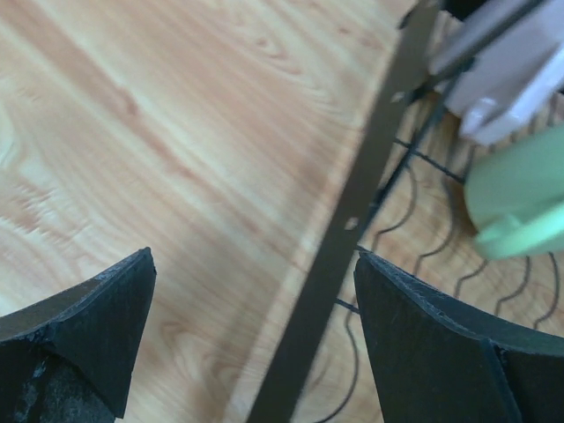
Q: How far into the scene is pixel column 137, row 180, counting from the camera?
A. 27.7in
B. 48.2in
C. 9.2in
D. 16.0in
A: C
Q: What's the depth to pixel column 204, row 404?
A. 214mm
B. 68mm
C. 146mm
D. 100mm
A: A
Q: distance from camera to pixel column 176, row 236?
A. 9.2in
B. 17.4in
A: A
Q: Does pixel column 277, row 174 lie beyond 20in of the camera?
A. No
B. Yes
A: A
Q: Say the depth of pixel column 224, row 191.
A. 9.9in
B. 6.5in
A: A
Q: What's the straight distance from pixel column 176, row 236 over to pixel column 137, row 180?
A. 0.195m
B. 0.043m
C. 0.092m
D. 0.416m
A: B
